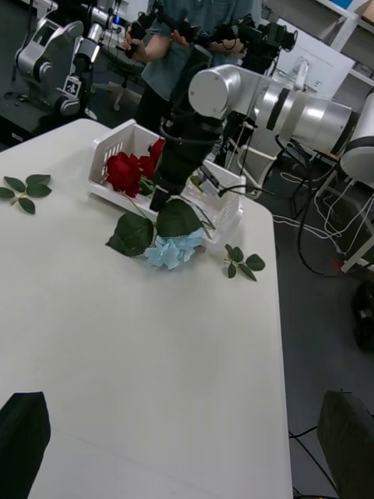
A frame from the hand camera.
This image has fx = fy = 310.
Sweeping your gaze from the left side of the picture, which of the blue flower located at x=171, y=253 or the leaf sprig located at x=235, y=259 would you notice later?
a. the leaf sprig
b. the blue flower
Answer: a
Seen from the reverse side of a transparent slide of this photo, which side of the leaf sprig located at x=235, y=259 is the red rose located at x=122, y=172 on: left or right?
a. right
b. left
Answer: a
